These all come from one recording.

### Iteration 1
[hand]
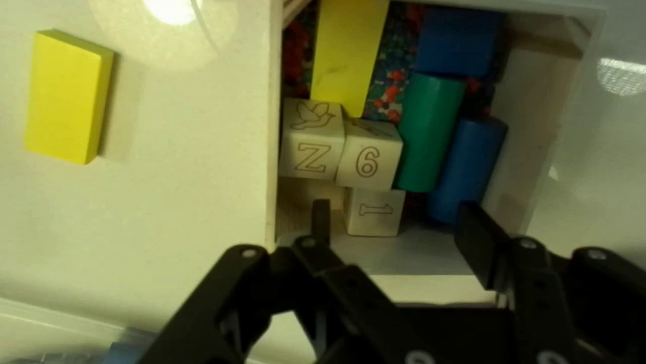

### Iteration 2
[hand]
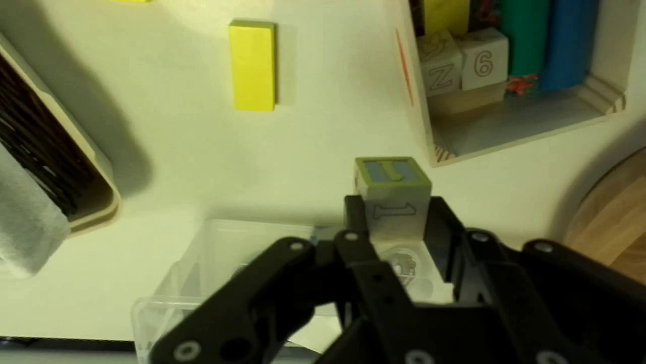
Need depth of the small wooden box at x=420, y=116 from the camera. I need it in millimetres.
235

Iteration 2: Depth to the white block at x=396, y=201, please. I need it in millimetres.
159

